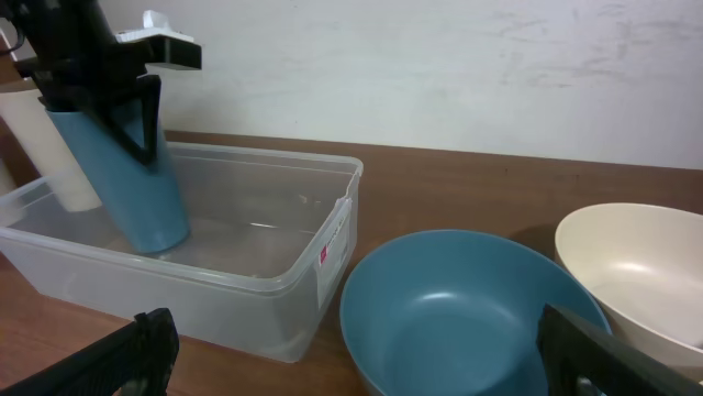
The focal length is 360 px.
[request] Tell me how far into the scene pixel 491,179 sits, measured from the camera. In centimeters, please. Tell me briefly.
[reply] Roughly 51.9 centimeters from the viewpoint.
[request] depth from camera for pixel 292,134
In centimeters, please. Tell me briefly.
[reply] Approximately 69.1 centimeters.
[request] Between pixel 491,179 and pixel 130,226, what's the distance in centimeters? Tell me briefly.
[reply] Roughly 46.8 centimeters.
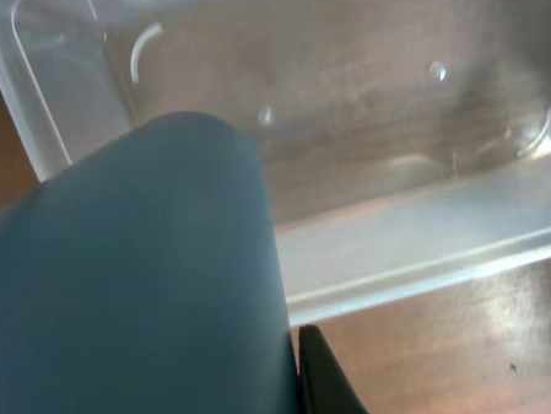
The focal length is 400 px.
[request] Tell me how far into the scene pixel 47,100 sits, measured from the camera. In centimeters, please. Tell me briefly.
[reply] Roughly 17.8 centimeters from the viewpoint.
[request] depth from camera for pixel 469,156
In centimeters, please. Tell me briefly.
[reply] Approximately 27.9 centimeters.
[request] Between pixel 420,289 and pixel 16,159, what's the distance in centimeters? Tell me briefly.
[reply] Roughly 27.1 centimeters.
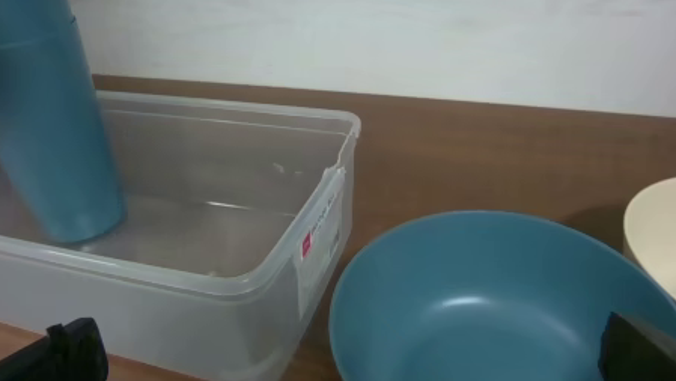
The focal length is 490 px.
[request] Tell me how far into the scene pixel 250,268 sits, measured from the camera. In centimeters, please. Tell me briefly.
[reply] Roughly 37.1 centimeters from the viewpoint.
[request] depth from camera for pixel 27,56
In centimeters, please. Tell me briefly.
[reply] Approximately 31.5 centimeters.
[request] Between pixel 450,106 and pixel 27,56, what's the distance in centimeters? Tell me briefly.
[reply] Roughly 44.7 centimeters.
